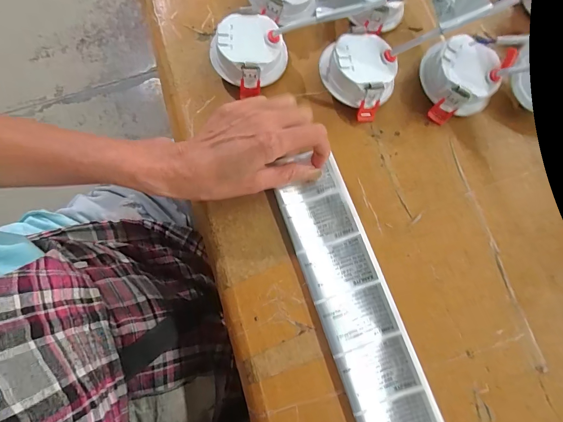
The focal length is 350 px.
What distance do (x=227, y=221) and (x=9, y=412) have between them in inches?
7.17

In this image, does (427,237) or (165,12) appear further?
(165,12)

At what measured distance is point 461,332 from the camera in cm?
27.5

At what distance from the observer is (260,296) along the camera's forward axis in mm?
283

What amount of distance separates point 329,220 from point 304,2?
21.3 cm

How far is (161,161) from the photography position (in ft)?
0.877

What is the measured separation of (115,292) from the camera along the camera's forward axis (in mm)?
320

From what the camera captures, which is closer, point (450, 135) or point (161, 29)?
point (450, 135)

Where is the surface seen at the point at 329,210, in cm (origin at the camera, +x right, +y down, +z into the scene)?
(4.2, -0.1, 30.3)

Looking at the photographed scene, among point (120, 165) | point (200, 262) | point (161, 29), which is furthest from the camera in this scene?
point (200, 262)

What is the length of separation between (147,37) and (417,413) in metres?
1.484

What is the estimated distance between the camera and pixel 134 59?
1.317 metres

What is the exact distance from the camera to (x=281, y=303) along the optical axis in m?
0.282

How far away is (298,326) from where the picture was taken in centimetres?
27.8

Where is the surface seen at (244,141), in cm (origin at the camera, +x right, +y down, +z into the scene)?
(-2.8, -5.3, 26.3)

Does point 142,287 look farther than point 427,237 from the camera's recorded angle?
Yes

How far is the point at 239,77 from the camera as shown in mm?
320

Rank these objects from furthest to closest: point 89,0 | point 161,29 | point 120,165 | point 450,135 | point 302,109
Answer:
point 89,0, point 161,29, point 450,135, point 302,109, point 120,165

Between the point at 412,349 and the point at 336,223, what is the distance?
0.116m

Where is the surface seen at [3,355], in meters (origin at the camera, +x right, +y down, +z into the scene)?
(-0.131, 0.069, 0.164)

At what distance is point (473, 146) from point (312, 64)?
0.558ft

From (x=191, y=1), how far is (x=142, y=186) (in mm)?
221

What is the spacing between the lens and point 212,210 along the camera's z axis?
0.303 metres
